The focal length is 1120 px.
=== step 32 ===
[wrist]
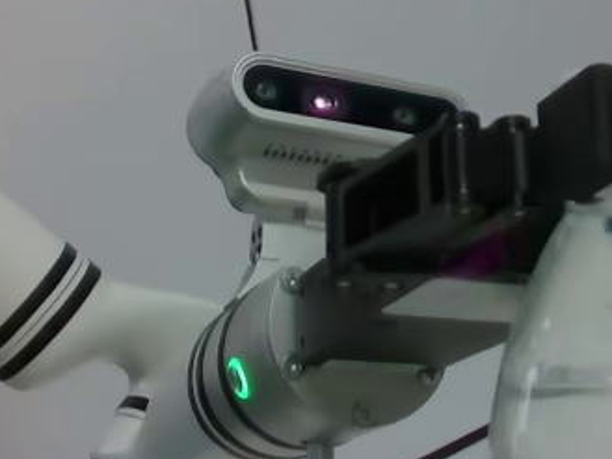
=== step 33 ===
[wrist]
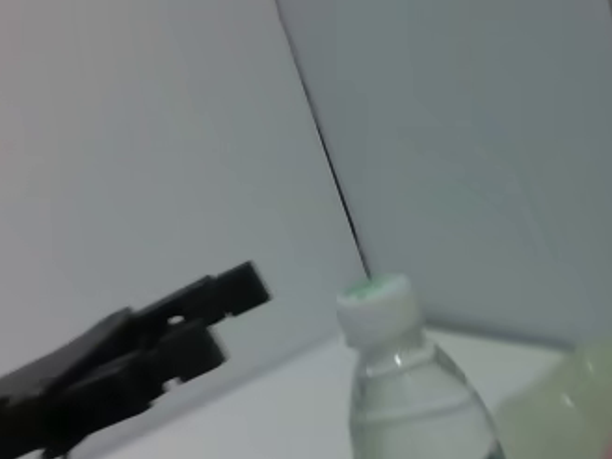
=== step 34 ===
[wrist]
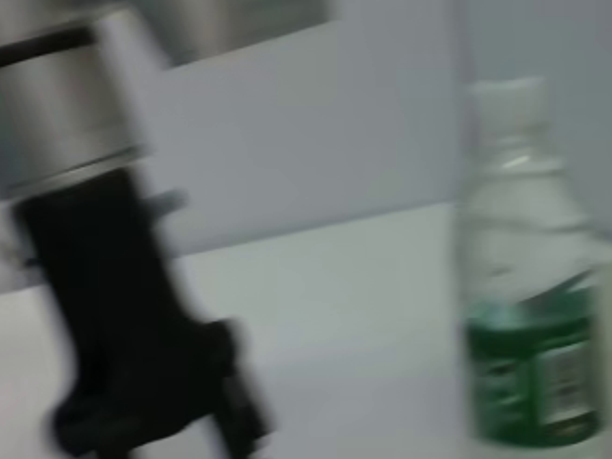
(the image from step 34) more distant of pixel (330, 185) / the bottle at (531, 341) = Pixel (330, 185)
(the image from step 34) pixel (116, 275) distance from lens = 0.394 metres
